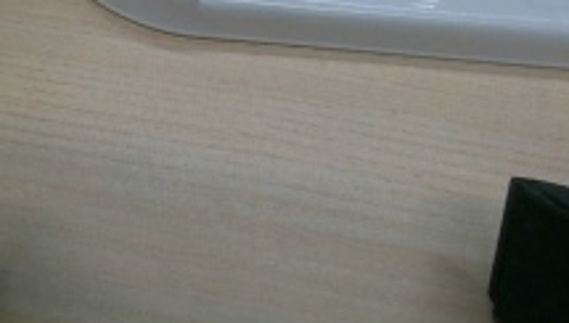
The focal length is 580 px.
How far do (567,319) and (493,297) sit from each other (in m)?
0.022

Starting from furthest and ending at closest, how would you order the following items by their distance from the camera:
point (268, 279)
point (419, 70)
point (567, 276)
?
point (419, 70) → point (268, 279) → point (567, 276)

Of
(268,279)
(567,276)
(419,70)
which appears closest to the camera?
(567,276)

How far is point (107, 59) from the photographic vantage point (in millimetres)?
117

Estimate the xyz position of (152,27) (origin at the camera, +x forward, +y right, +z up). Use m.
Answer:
(0.121, -0.029, 0.029)

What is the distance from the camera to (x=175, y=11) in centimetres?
11.7

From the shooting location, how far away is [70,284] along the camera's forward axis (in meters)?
0.094

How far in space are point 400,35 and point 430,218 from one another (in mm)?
39

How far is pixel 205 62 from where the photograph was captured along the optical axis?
0.394 ft

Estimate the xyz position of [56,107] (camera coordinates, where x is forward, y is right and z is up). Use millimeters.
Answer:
(109, -45, 11)

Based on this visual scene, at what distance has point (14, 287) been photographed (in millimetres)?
92

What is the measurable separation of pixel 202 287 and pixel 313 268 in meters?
0.020

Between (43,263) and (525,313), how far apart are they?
0.246 ft

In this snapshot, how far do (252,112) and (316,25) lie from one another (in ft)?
0.074

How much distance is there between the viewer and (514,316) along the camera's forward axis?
0.093 metres

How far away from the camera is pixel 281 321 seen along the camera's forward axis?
0.097 m

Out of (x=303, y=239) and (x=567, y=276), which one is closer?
(x=567, y=276)

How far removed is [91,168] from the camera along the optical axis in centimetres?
10.5

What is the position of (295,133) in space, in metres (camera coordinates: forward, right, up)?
(0.115, 0.002, 0.005)

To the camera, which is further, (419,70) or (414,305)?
(419,70)

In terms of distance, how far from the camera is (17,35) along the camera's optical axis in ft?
0.381

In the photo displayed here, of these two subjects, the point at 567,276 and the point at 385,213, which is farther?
the point at 385,213
